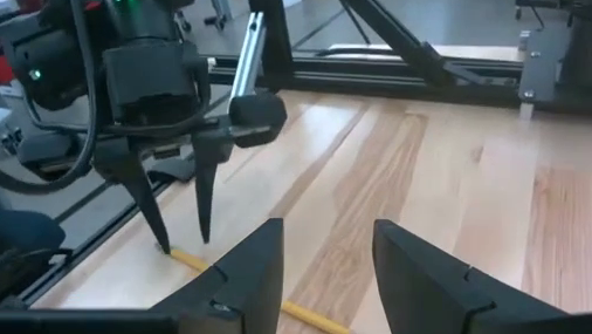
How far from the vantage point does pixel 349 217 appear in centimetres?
31.2

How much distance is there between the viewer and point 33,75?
29.8 cm

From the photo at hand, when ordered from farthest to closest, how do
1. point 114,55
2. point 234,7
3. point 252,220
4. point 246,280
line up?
point 234,7 > point 252,220 > point 114,55 > point 246,280

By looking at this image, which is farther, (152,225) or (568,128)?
(568,128)

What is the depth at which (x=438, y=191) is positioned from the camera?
31.9 centimetres

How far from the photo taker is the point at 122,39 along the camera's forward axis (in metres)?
0.280

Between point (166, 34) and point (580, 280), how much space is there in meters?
0.329

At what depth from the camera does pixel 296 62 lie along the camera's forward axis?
543 mm

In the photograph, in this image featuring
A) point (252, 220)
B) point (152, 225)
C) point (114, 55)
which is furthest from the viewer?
point (252, 220)

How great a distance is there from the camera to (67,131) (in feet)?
0.850

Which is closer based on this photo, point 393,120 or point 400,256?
point 400,256

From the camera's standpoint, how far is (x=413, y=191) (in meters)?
0.324

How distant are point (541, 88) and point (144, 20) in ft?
1.220

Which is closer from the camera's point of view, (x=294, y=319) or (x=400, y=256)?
(x=400, y=256)

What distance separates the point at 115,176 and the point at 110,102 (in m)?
0.051

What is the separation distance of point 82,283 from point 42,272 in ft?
0.131

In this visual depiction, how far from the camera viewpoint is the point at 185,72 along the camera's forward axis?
0.782ft

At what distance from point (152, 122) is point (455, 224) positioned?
23.3 centimetres

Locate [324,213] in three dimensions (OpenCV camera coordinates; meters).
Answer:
(0.024, 0.039, 0.321)

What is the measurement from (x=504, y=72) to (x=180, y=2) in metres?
0.359

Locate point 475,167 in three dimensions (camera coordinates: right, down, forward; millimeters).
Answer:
(159, 0, 336)

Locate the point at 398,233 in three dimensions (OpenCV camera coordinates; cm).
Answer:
(2.5, 1.7, 9.5)

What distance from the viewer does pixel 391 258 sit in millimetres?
90
